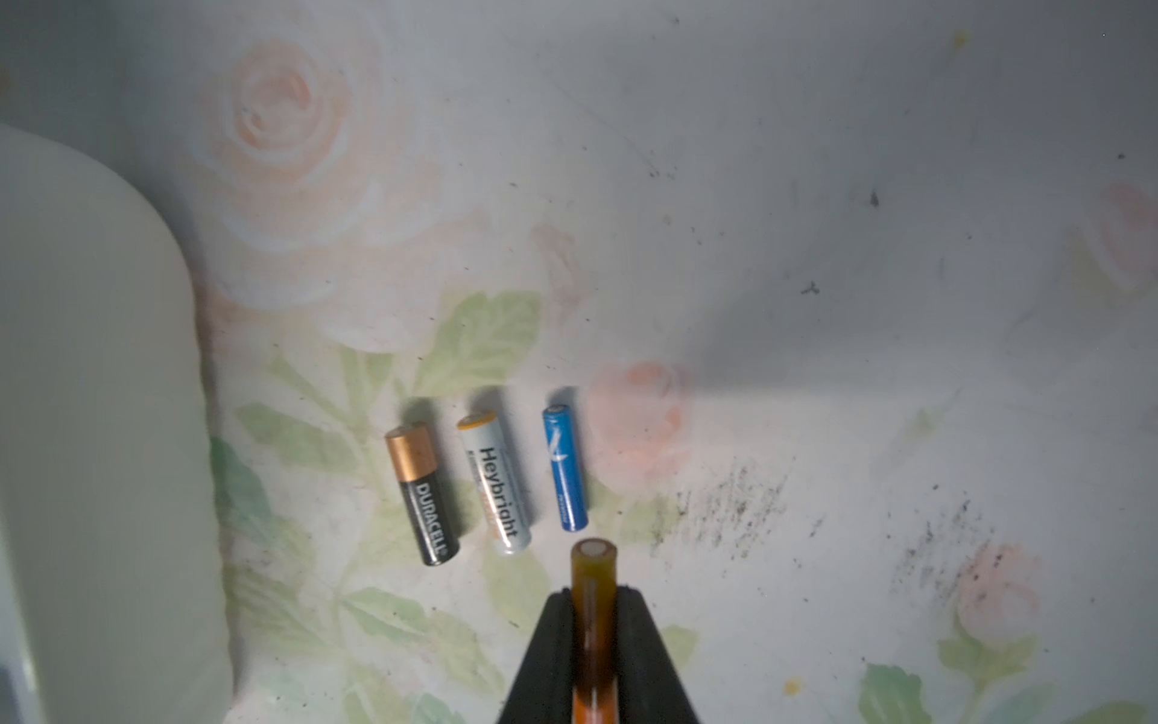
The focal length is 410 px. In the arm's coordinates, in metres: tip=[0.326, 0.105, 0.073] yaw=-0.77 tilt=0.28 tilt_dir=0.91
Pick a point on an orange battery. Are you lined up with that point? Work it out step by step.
Orange battery: at (594, 563)
Going straight down, the gripper lands at: (583, 603)
Gap right in the picture ≈ 0.002 m
Gap up in the picture ≈ 0.013 m
Picture right, in the arm's axes = (cos(yaw), sin(yaw)) = (cos(-0.77), sin(-0.77)) = (0.718, -0.696)
Picture up, in the arm's axes = (-sin(yaw), cos(yaw)) = (0.696, 0.718)
Move = gap right × picture right + gap up × picture up = 0.002 × (0.718, -0.696) + 0.013 × (0.696, 0.718) = (0.010, 0.008) m
New position = tip + move = (0.326, 0.105) + (0.010, 0.008) = (0.336, 0.113) m
Distance to move = √(0.010² + 0.008²) = 0.013 m
Lined up (within 0.02 m)? 0.013 < 0.02, so yes
